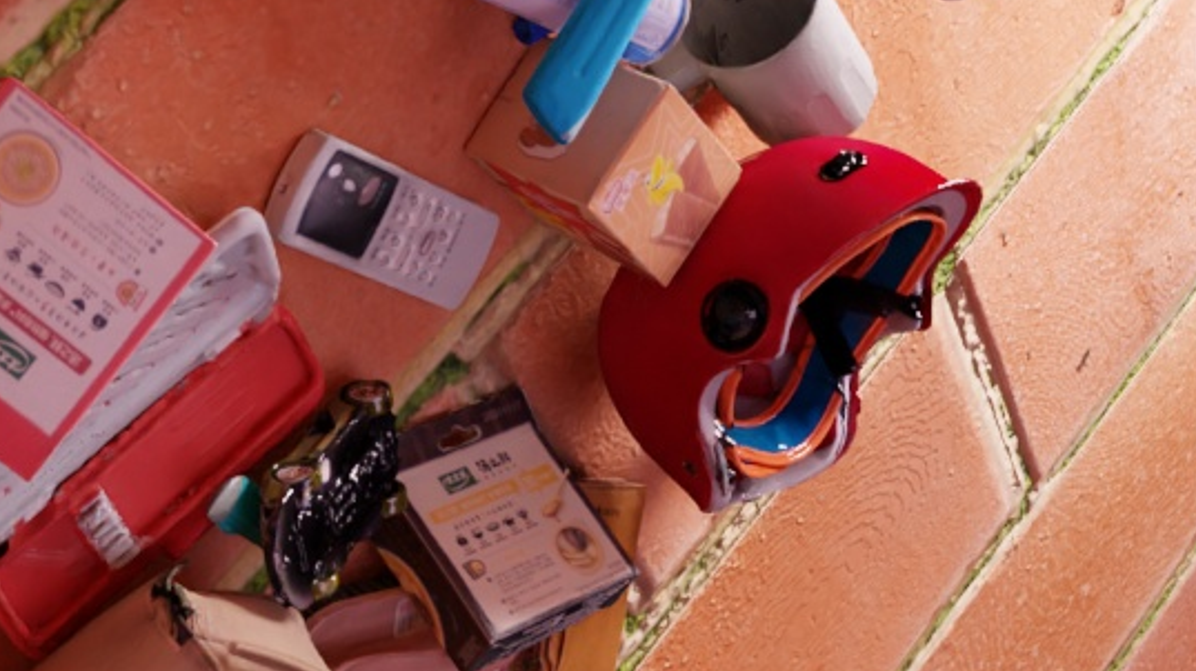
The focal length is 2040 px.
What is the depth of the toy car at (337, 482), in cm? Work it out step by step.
Edge pixels: (393, 396), (268, 576)
Physical size parallel to the image plane ≈ 10.9 cm
Size in the image = √((393 - 268)² + (576 - 396)²) = 219 px
Depth = focal length · physical size / size in the image = 2040 · 10.9 / 219 = 101.5 cm
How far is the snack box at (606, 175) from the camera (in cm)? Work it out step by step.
Edge pixels: (502, 85), (712, 220)
Physical size parallel to the image plane ≈ 13.1 cm
Size in the image = √((712 - 502)² + (220 - 85)²) = 250 px
Depth = focal length · physical size / size in the image = 2040 · 13.1 / 250 = 106.9 cm
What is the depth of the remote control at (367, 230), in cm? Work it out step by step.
Edge pixels: (278, 176), (481, 270)
Physical size parallel to the image plane ≈ 11.3 cm
Size in the image = √((481 - 278)² + (270 - 176)²) = 224 px
Depth = focal length · physical size / size in the image = 2040 · 11.3 / 224 = 102.9 cm
